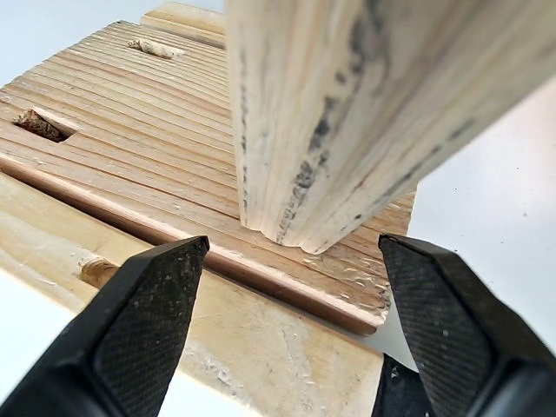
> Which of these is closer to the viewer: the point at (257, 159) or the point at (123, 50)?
the point at (257, 159)
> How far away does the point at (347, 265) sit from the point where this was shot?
114 mm
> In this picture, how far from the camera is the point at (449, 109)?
48 mm
